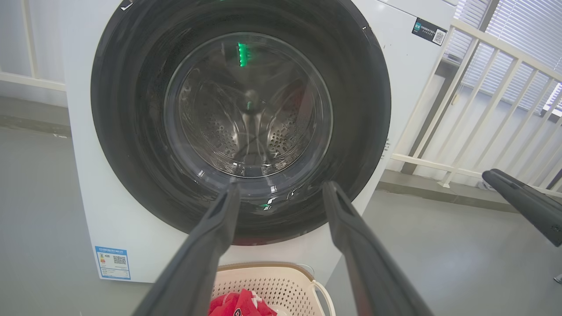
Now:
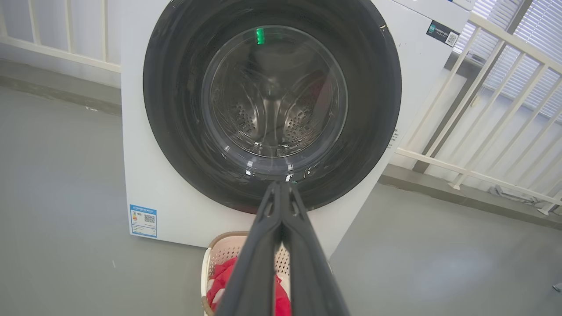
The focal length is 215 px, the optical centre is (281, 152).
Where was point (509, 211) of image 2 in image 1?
[499, 205]
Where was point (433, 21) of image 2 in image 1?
[417, 18]
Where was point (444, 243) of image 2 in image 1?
[442, 247]
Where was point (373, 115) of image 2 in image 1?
[362, 124]
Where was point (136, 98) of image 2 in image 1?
[89, 125]
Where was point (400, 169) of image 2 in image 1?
[389, 172]
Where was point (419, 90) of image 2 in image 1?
[408, 93]
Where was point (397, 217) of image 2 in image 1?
[392, 224]
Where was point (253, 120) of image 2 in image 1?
[234, 137]
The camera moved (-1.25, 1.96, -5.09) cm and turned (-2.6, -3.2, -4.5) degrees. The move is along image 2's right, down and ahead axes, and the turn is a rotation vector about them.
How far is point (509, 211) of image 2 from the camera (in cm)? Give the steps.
In image 1: (499, 205)
Lens distortion: too large to triangulate
Depth by eye ≈ 140.9 cm
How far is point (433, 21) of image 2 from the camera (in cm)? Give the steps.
In image 1: (417, 18)
Lens distortion: too large to triangulate
Depth by eye ≈ 37.5 cm
